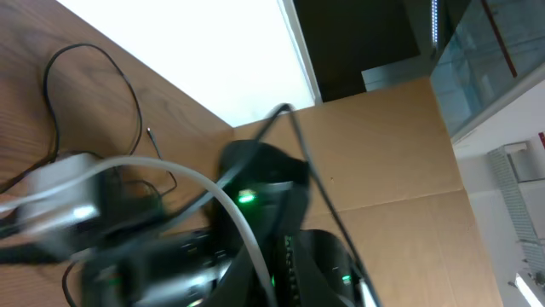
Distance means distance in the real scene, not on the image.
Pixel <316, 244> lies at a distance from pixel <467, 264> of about 34.2 inches.
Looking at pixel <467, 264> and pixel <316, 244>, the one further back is pixel <467, 264>.
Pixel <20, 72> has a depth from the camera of 15.4 inches.
